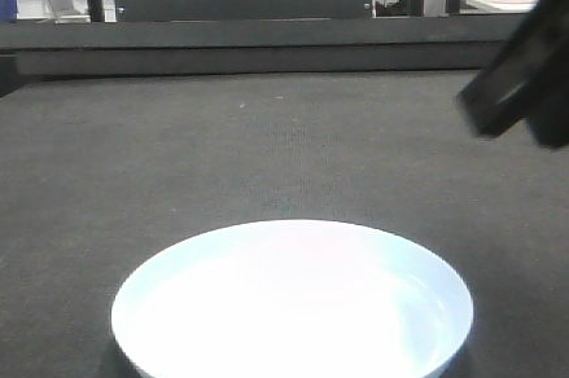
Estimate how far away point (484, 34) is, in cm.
98.4
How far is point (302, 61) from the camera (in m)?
1.00
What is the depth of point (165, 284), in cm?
37.0
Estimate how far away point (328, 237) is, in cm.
41.6
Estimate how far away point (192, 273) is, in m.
0.39
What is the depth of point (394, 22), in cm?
97.1
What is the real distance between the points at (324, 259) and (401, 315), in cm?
8.0
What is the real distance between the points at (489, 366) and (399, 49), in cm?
76.7
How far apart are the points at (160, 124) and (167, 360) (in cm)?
49.1
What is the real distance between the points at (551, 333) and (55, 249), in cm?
32.2
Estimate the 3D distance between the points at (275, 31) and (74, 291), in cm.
69.8
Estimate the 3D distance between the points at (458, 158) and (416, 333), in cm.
31.9
